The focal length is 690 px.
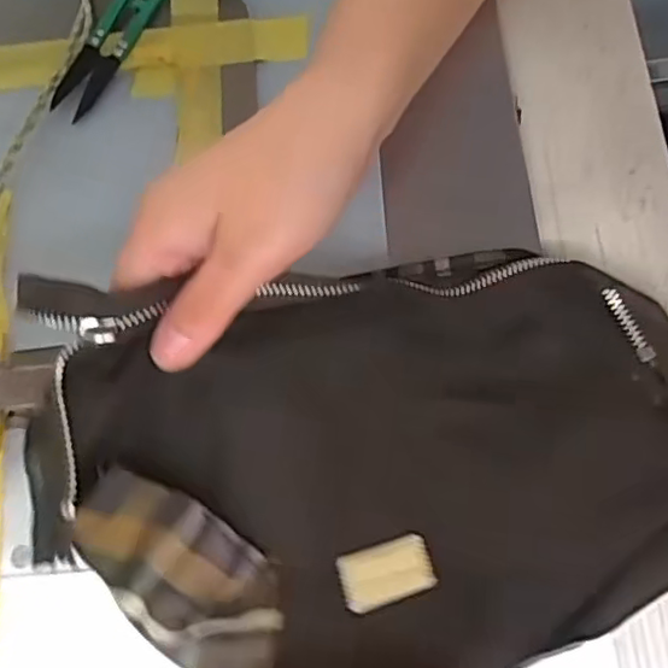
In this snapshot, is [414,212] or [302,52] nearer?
[302,52]

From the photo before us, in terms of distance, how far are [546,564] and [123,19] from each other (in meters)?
0.32

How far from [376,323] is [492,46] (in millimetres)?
224

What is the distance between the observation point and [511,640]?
0.29 m

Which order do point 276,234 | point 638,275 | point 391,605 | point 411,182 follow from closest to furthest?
point 276,234, point 391,605, point 638,275, point 411,182

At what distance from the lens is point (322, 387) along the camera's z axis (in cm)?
27.9

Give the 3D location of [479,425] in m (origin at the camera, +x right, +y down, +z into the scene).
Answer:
(0.059, 0.035, 0.292)

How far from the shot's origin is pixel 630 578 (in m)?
0.29

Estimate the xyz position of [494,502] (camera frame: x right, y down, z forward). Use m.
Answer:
(0.063, 0.064, 0.290)

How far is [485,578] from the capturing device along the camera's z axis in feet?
0.94

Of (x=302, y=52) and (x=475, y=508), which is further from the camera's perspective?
(x=302, y=52)

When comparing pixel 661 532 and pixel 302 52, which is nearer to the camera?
pixel 661 532

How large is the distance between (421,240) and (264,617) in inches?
10.96

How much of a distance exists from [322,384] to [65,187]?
0.16m

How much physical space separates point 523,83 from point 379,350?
0.505ft

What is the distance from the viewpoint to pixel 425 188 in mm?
467

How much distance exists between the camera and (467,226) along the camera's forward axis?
0.48 meters

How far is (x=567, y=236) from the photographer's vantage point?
1.063 ft

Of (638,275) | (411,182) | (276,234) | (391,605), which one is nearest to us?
(276,234)

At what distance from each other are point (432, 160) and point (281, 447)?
25.6 cm

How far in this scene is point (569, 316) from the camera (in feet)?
0.97

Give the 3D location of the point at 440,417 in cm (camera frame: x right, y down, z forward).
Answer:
(4.3, 3.2, 29.0)

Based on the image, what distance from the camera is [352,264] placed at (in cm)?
31.8
